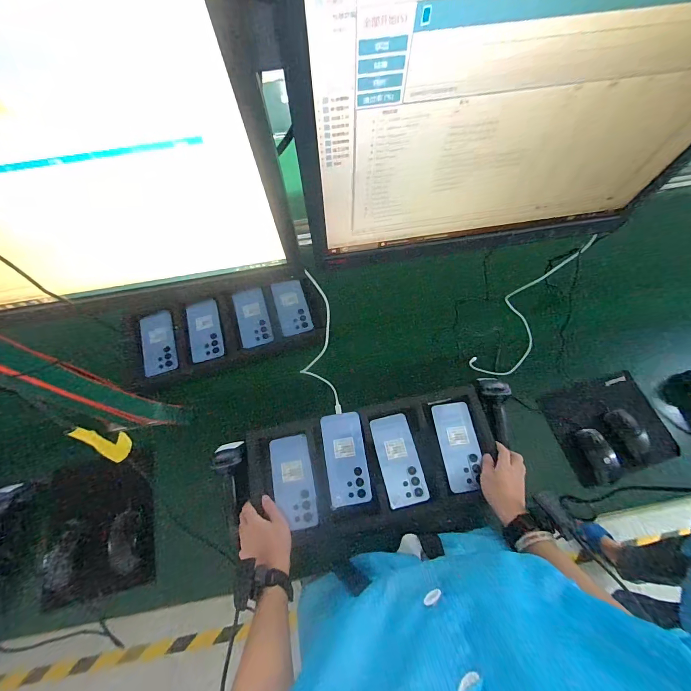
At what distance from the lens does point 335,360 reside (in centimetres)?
69.4

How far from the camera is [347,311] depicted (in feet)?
2.292

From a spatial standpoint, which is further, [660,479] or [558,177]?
[660,479]

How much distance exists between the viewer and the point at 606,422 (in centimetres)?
71.6

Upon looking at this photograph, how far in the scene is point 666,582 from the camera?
42.86 inches

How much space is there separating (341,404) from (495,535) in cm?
35.0

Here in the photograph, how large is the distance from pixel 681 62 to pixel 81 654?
6.064 feet

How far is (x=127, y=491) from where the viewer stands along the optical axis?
2.209 ft

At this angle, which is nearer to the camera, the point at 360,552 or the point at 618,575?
the point at 360,552

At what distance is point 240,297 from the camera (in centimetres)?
86.2

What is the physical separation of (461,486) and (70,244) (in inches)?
27.38

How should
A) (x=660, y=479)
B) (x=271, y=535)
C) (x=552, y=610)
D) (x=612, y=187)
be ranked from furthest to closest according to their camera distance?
(x=660, y=479), (x=271, y=535), (x=612, y=187), (x=552, y=610)

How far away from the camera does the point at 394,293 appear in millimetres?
713

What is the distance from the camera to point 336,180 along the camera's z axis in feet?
0.923

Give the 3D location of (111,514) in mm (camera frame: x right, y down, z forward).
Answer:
(-456, 329, 652)

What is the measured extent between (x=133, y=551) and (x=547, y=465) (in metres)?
0.850

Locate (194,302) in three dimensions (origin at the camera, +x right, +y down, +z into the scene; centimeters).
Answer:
(-38.5, -11.0, 85.4)

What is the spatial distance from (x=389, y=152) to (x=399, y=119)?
0.025 m

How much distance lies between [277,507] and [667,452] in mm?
807

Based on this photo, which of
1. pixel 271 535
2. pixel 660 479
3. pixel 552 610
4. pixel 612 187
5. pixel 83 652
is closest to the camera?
pixel 552 610

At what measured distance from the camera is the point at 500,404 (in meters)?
0.696

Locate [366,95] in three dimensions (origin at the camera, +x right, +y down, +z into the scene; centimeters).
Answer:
(1.4, -16.5, 22.1)

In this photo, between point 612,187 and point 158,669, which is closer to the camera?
point 612,187
